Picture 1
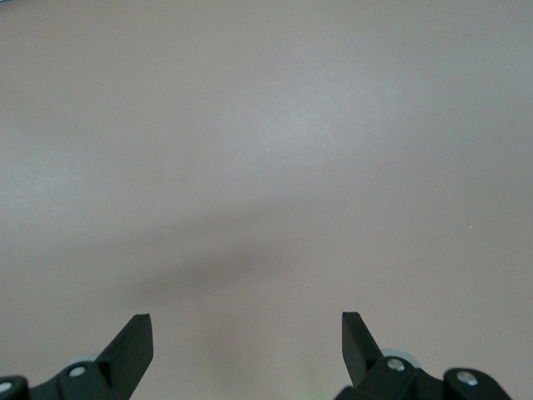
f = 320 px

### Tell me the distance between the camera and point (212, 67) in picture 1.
~62.1cm

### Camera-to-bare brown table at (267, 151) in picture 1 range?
~61.8cm

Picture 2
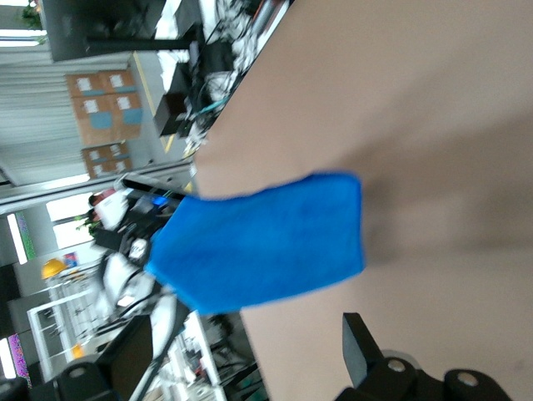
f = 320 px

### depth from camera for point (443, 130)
~44.7cm

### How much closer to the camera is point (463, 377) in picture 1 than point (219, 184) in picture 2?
113.7cm

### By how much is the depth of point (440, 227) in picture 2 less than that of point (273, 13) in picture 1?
13.9cm

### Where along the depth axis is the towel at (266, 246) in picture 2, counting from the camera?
~33.2cm

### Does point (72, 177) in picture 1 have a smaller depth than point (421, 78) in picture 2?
no

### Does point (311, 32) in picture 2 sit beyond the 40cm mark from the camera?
yes

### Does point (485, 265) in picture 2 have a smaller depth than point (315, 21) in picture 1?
yes

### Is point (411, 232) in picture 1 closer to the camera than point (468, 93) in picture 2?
no

